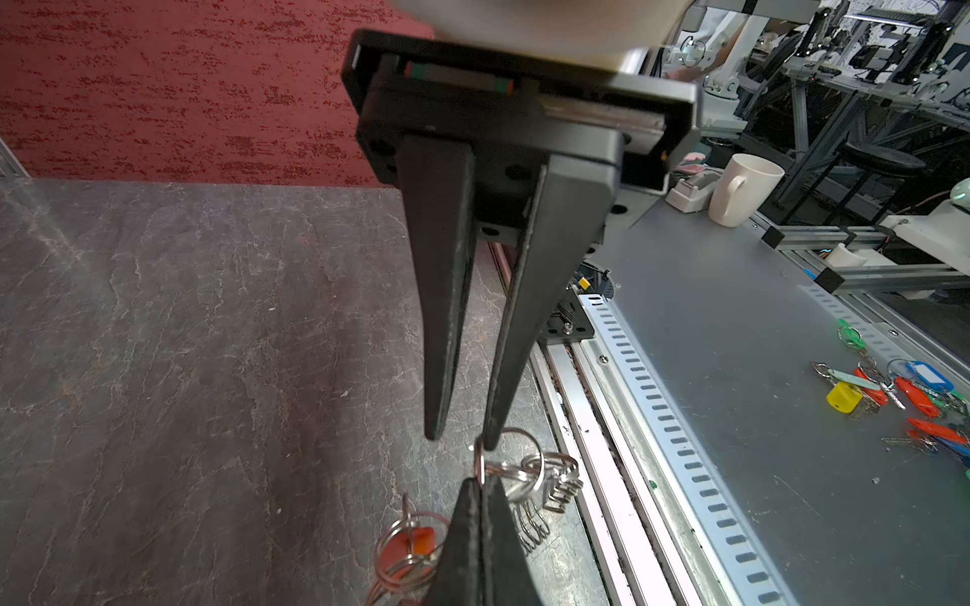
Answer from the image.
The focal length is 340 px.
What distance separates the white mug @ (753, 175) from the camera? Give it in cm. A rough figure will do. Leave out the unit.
57
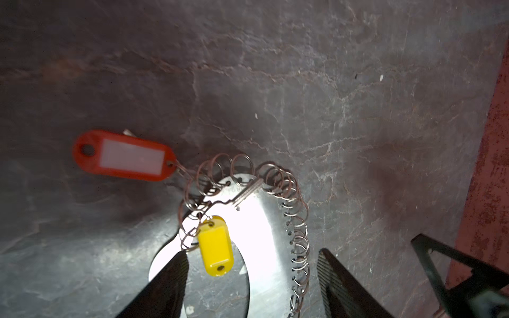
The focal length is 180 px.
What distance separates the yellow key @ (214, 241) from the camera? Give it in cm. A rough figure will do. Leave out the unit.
13
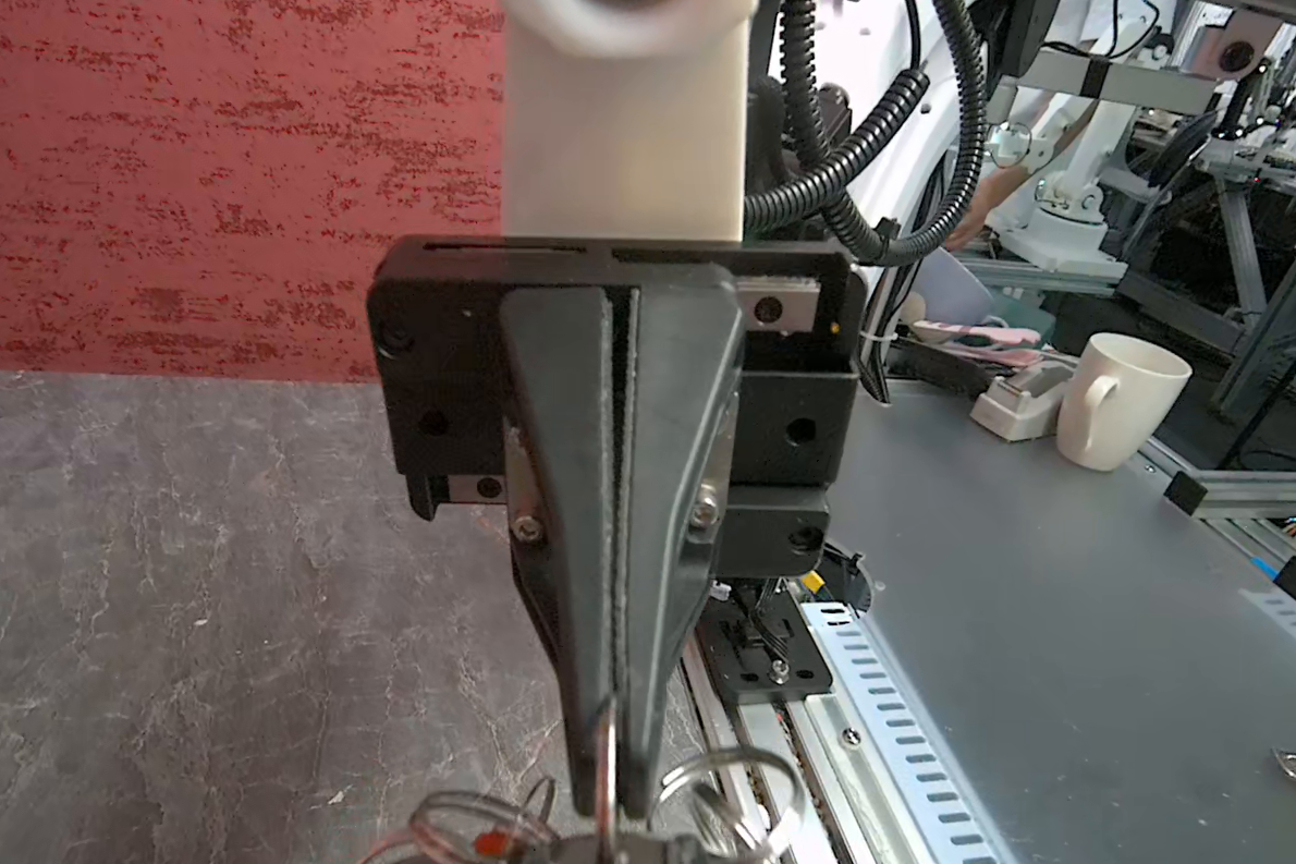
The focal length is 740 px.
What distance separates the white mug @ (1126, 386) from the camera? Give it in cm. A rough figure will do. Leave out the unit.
64
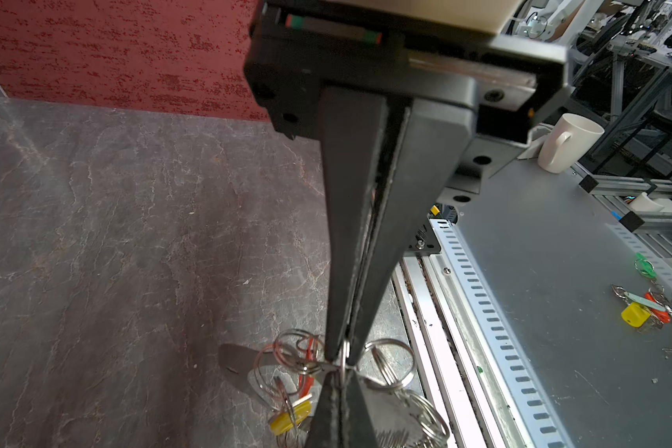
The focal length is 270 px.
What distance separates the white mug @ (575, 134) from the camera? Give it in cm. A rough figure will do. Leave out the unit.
54
